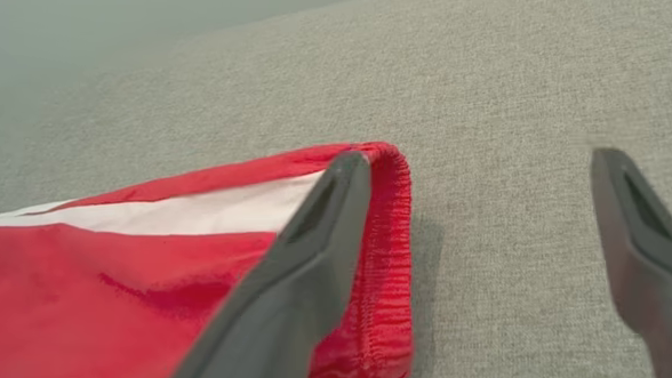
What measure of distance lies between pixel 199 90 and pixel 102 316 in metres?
0.18

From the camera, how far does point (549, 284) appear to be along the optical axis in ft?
0.65

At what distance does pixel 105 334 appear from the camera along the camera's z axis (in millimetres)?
270

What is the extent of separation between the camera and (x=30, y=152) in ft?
1.46

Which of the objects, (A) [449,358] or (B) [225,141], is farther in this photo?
(B) [225,141]

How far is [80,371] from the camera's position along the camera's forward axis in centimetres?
26.0

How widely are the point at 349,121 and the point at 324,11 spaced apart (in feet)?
0.58

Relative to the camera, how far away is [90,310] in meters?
0.28

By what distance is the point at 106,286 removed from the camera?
0.28 metres

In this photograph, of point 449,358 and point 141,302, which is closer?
point 449,358

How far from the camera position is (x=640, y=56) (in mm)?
249

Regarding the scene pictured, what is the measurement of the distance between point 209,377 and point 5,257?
0.29m

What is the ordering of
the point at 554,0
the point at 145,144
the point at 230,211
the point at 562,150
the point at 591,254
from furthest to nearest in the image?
the point at 145,144, the point at 554,0, the point at 230,211, the point at 562,150, the point at 591,254

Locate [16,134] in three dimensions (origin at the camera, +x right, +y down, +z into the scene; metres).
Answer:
(-0.239, -0.044, 0.484)

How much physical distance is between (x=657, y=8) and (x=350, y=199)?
26.0cm

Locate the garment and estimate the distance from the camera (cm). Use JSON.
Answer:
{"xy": [71, 328], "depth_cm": 28.1}

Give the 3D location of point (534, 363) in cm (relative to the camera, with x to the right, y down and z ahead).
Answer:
(6.6, 5.9, 18.6)

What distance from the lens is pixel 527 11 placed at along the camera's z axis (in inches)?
12.52
